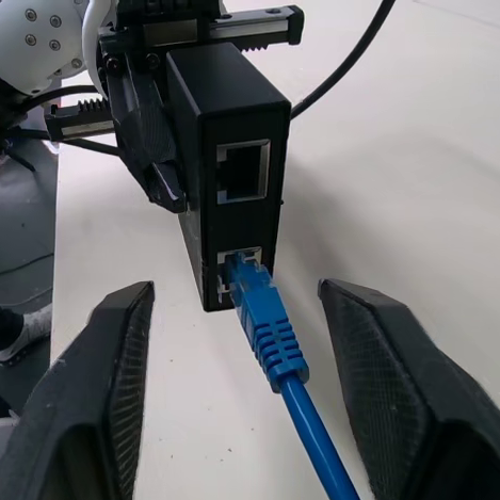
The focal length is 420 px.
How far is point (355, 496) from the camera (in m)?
0.07
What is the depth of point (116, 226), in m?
0.29
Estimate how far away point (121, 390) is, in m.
0.07
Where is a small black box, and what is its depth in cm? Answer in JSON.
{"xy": [232, 116], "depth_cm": 9.8}
